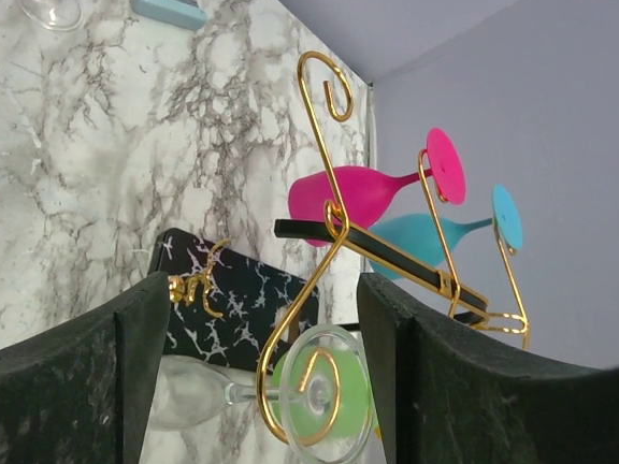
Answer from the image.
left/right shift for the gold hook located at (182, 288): 103 millimeters to the left
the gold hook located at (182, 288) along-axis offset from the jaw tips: 169 millimeters
